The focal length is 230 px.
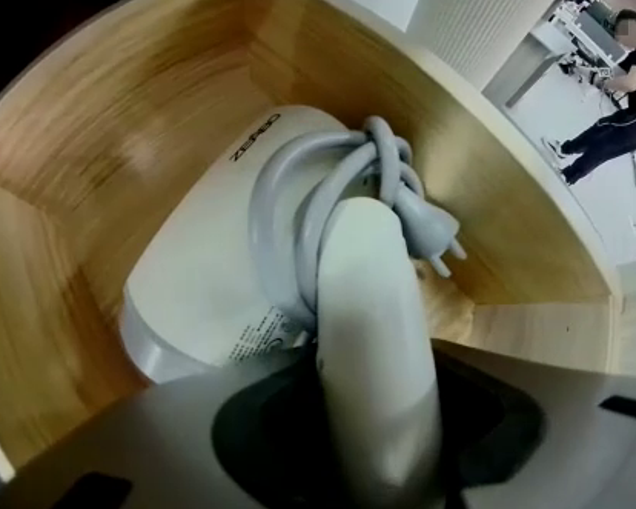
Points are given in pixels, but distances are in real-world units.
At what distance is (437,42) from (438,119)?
58.3 cm

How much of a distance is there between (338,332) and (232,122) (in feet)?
0.518

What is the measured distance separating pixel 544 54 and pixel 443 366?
1.490m

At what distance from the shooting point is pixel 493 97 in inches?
34.66

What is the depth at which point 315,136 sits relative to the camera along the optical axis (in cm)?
8.5

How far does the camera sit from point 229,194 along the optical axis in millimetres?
87

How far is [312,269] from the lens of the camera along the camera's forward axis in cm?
8.4

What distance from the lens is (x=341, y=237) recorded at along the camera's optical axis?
0.081 m

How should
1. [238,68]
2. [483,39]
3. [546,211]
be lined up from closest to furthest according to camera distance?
[546,211] → [238,68] → [483,39]

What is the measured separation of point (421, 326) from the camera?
0.072 meters

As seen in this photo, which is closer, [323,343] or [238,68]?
[323,343]

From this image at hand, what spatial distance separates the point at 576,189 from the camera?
1.017 m

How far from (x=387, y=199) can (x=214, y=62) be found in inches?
6.12

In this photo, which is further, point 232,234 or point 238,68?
point 238,68

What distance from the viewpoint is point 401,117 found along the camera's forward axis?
8.1 centimetres

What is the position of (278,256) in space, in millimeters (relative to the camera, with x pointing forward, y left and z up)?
(84, 14, -1)

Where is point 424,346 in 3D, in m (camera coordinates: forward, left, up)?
(0.070, -0.034, -0.032)

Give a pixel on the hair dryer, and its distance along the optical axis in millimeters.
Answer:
(211, 283), 86 millimeters
